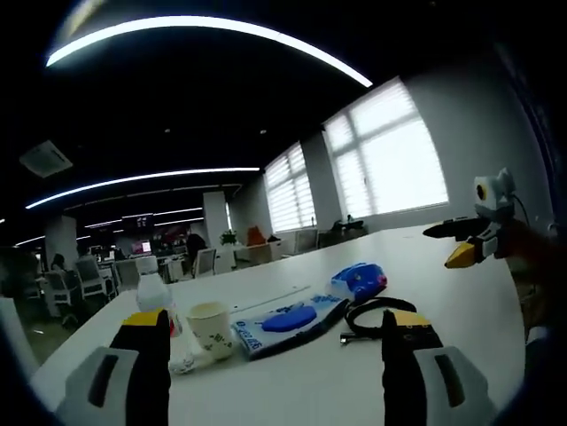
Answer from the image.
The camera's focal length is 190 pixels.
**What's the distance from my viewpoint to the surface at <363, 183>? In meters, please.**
2.53 metres

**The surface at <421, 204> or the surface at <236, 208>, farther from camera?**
the surface at <236, 208>

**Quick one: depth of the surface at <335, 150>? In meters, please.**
2.91 metres

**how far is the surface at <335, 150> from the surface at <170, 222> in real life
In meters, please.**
4.27 metres

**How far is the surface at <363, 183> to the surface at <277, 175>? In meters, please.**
2.40 metres

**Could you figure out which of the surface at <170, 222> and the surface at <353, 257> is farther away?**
the surface at <170, 222>

